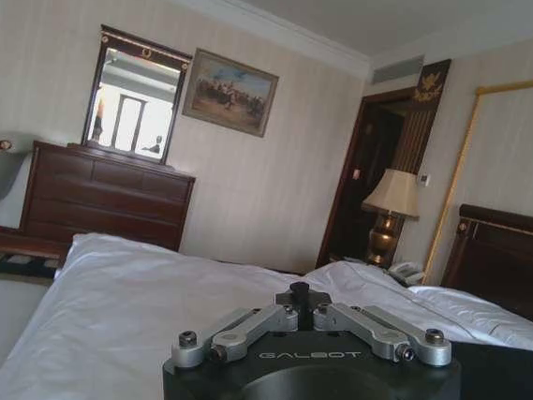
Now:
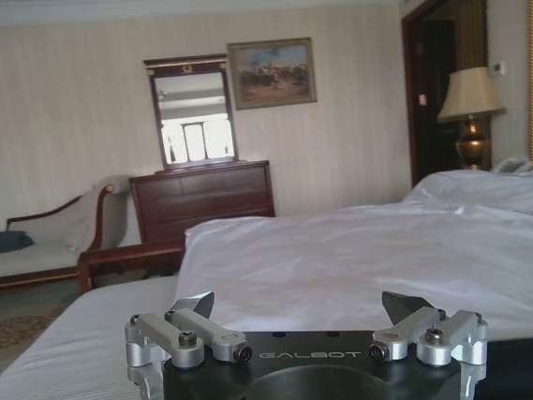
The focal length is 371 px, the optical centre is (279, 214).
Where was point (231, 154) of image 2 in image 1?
[160, 153]
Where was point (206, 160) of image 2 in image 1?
[131, 152]
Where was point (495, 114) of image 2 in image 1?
[409, 218]
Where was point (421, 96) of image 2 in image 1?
[357, 170]
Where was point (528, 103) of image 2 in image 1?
[437, 220]
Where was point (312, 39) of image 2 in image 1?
[279, 79]
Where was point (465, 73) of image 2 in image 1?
[397, 174]
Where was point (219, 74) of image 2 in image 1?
[178, 72]
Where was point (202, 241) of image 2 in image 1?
[86, 265]
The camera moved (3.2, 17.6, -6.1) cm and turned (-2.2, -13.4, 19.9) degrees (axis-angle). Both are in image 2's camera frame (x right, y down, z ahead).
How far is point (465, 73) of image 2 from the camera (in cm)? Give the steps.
Same point in image 1: (397, 174)
Lens distortion: small
Without the rotation = (397, 174) rotated by (2.2, 13.4, -19.9) degrees = (475, 97)
Disparity in y = 97 - 73 = 24 px
Pixels from centre = 97 - 214 = -117 px
Depth = (focal length · move down - pixels from centre · move ahead) / disparity = (371 · 17.6 - (-117) · (-6.1)) / 24 = (6529.6 - 713.7) / 24 = 5815.9 / 24 = 242.3 cm
